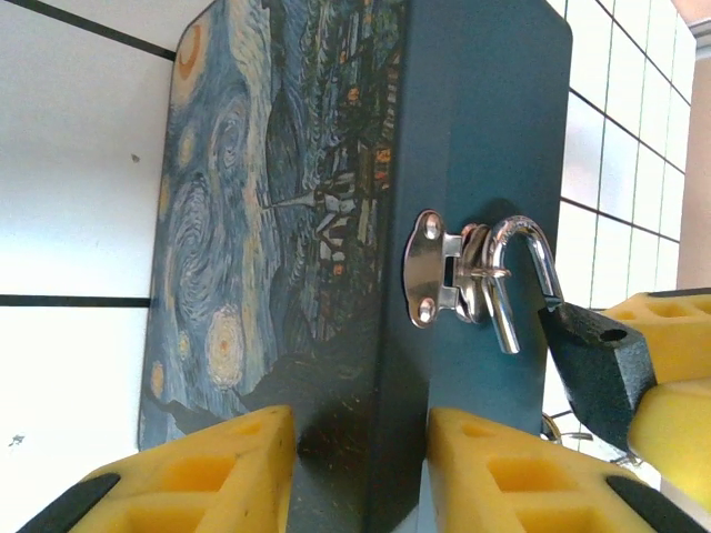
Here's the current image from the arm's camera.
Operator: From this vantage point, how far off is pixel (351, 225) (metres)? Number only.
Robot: 0.084
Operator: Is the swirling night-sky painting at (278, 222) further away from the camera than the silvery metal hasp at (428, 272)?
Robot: Yes.
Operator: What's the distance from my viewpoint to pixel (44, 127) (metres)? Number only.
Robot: 0.150
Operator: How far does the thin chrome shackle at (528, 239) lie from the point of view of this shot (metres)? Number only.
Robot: 0.112
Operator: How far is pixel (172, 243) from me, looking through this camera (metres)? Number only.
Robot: 0.160
